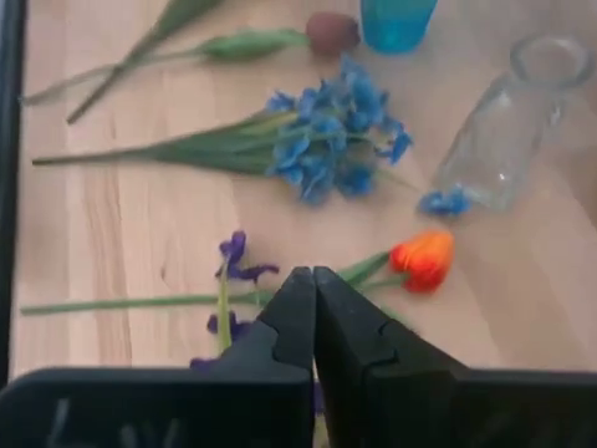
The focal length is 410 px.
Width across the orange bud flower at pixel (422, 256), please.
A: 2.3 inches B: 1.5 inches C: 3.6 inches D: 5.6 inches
B: 1.5 inches
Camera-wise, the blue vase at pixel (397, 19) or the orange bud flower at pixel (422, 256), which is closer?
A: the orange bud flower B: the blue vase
A: the orange bud flower
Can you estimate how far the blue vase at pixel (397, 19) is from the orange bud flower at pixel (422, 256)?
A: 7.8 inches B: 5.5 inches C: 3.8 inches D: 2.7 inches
A: 7.8 inches
